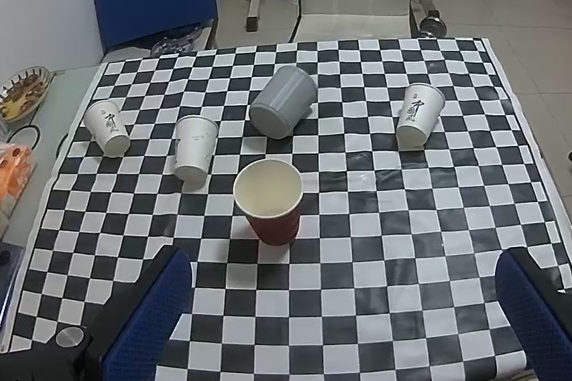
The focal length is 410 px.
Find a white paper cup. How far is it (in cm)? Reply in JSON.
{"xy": [421, 107], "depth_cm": 68.9}
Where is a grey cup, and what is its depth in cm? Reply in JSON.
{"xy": [276, 110], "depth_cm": 66.5}
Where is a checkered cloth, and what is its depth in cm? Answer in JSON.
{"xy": [377, 309], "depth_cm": 52.4}
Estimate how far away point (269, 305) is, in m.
0.524
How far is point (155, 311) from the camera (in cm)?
9.0
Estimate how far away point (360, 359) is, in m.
0.477
